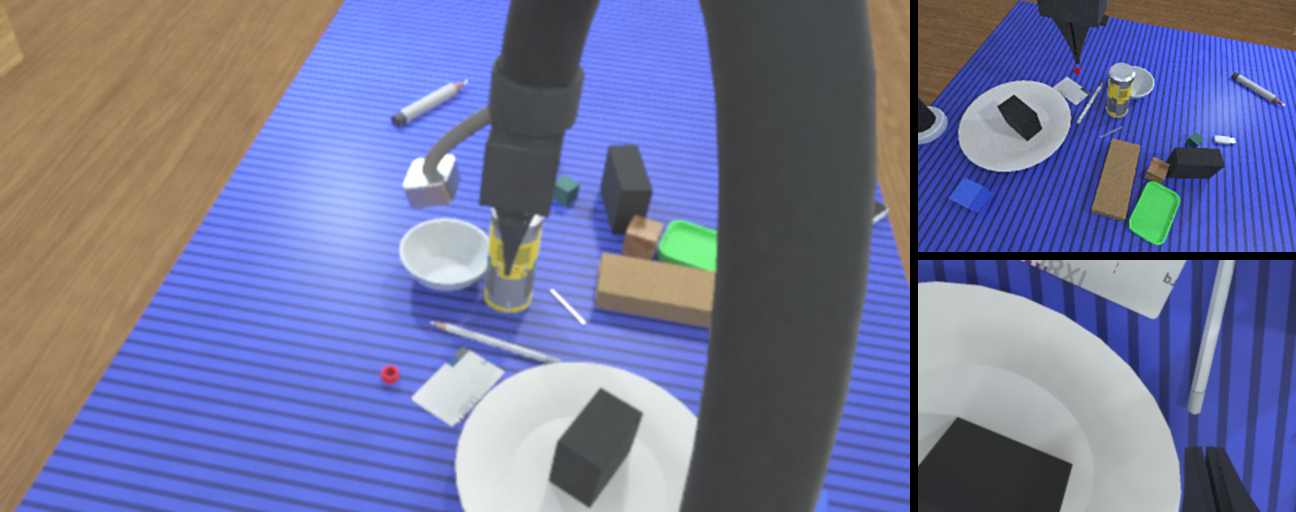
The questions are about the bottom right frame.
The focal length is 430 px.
Query: Lining up with the box seen at <976, 501> — what's the left/right and up/down move for the gripper? A rough figure will do. Answer in a sentence.
Result: The lateral and vertical move bringing the gripper in line with the box seen at <976, 501> is 94mm left and 86mm down.
Query: hmm, the pencil... left of my hand or right? Answer in a sentence.
Result: The pencil is positioned to the gripper's right.
Query: how far to the plate seen at <999, 386> from the fingertips
A rough figure will do. Answer in a sentence.
Result: Measured from the fingertips, the plate seen at <999, 386> is 170mm away.
Query: Estimate how far from the lens the box seen at <976, 501> is. A rough figure will do. Answer in a sentence.
Result: The estimated depth of the box seen at <976, 501> from the camera is 207mm.
